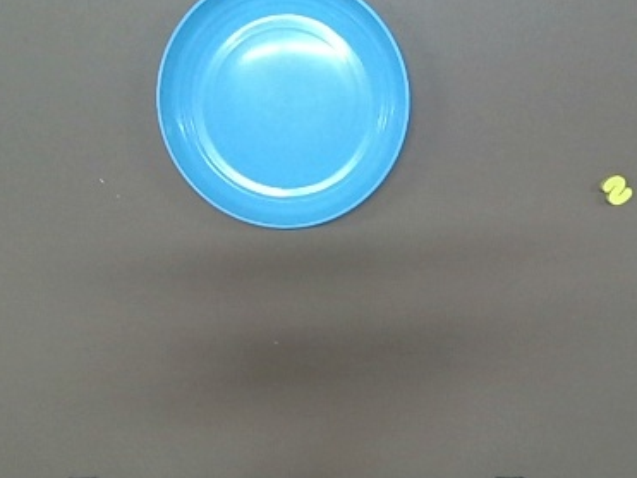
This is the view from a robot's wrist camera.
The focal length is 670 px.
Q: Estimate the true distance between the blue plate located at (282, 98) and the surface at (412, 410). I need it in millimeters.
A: 297 millimeters.
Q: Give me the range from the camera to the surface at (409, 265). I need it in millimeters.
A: 571 millimeters.
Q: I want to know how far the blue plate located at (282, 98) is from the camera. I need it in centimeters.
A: 53.9 centimeters.
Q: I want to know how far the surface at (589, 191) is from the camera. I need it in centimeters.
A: 55.2 centimeters.
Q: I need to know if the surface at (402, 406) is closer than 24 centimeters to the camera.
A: No.
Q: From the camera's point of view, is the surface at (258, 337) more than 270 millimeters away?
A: Yes.
